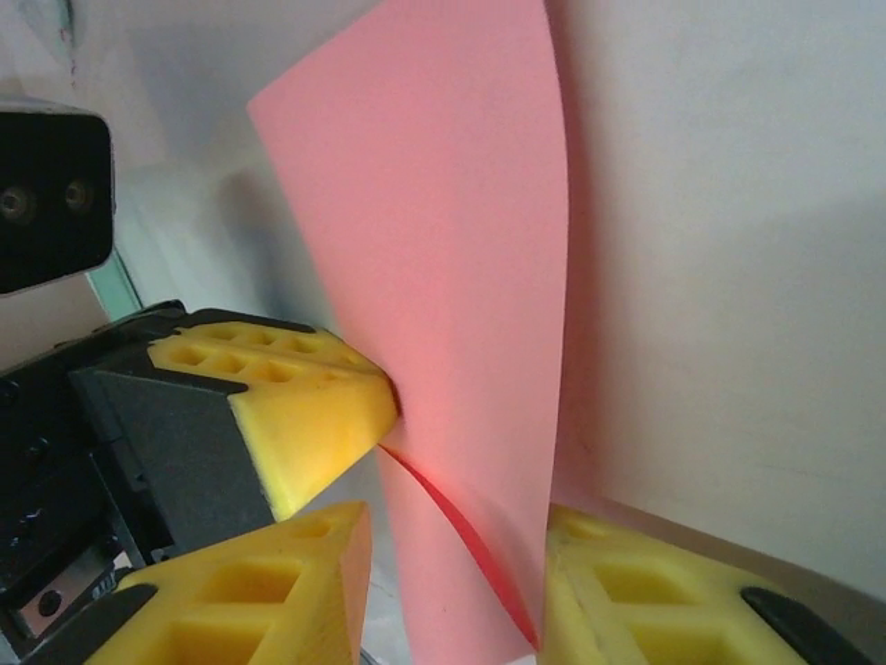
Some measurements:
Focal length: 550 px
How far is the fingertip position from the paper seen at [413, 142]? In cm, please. Approx. 7.0 centimetres
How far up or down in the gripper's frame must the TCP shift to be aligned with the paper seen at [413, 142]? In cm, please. 5.8 centimetres up
